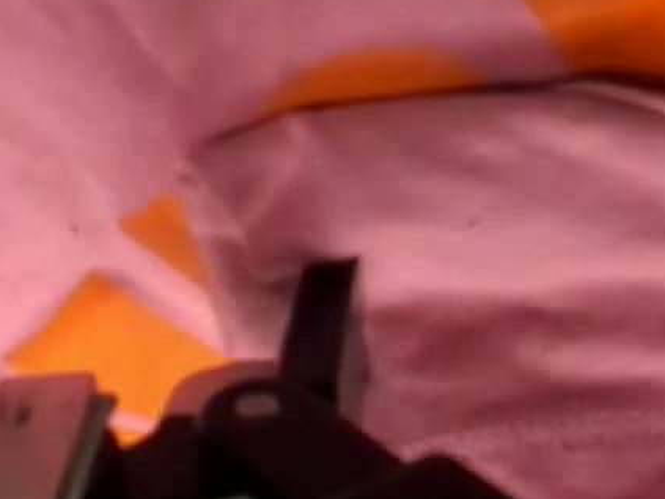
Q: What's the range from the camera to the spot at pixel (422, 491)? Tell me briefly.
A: Maybe 9.6 centimetres.
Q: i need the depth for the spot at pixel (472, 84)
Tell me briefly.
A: Approximately 14.2 centimetres.
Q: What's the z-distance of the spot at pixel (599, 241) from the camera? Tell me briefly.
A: Looks like 14.5 centimetres.
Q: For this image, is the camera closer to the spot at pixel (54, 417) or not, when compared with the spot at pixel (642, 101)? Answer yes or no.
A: Yes.
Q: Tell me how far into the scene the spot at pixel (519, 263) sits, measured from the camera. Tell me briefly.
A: Depth: 14.8 centimetres.
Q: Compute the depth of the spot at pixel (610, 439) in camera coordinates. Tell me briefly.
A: Approximately 15.2 centimetres.
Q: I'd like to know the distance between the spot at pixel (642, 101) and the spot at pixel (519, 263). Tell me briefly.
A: Just about 2.6 centimetres.
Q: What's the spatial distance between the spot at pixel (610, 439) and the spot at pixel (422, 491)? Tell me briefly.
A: About 6.4 centimetres.
